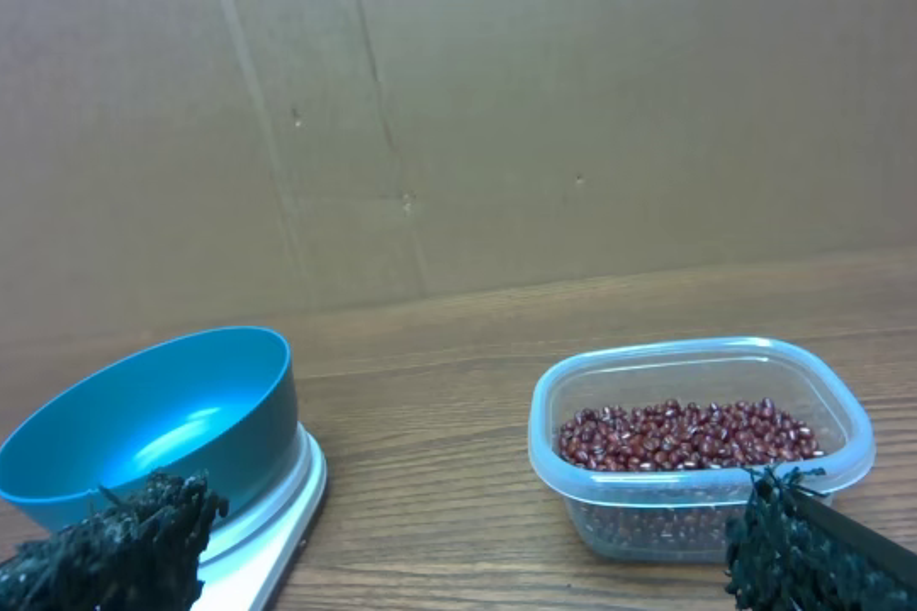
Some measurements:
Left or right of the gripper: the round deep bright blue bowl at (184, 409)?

Left.

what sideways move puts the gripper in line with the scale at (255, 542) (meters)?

0.131 m left.

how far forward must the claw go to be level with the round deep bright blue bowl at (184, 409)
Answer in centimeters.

26.6 cm.

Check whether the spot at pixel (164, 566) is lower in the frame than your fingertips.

Yes.

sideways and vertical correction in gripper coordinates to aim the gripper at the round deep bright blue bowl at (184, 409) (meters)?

0.222 m left, then 0.171 m down.

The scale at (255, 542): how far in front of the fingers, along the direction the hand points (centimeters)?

16.0 cm.

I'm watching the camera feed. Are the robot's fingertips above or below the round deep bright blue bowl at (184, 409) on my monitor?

Below.

